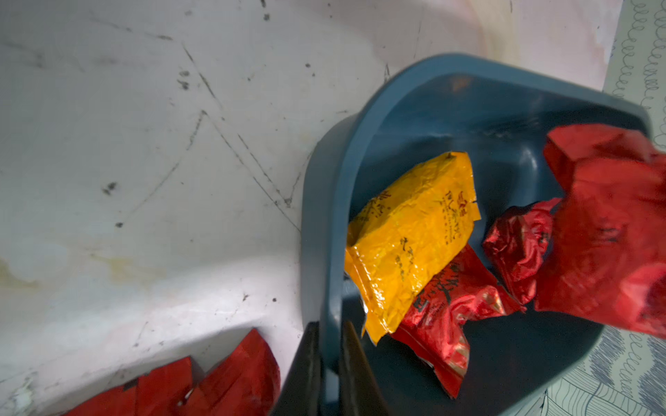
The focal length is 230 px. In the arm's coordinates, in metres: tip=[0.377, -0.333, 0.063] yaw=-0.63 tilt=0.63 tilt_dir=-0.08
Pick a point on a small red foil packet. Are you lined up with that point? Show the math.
Small red foil packet: pixel (463, 295)
Spot straight below the gripper: (286, 286)
Error right in the picture ~ 0.093 m
Error up in the picture ~ -0.010 m
Picture right, in the arm's axes = (cos(yaw), sin(yaw)) = (cos(-0.63), sin(-0.63)) = (0.808, -0.589)
Picture up, in the arm's axes = (-sin(yaw), cos(yaw)) = (0.589, 0.808)
Move = error right * picture right + error up * picture up = 0.093 * (0.808, -0.589) + (-0.010) * (0.589, 0.808) = (0.069, -0.063) m
Goal = tip + move = (0.377, -0.333) + (0.069, -0.063) = (0.446, -0.396) m
Length of the move = sqrt(0.069**2 + (-0.063)**2) = 0.093 m
Lined up (within 0.02 m)? 0.093 >= 0.02, so no
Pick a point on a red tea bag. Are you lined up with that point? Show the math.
Red tea bag: pixel (602, 273)
Spot straight below the gripper: (286, 286)
Error right in the picture ~ 0.131 m
Error up in the picture ~ 0.012 m
Picture right, in the arm's axes = (cos(yaw), sin(yaw)) = (cos(-0.63), sin(-0.63)) = (0.808, -0.589)
Picture up, in the arm's axes = (-sin(yaw), cos(yaw)) = (0.589, 0.808)
Move = error right * picture right + error up * picture up = 0.131 * (0.808, -0.589) + 0.012 * (0.589, 0.808) = (0.113, -0.067) m
Goal = tip + move = (0.377, -0.333) + (0.113, -0.067) = (0.490, -0.400) m
Length of the move = sqrt(0.113**2 + (-0.067)**2) = 0.131 m
Lined up (within 0.02 m)? 0.131 >= 0.02, so no
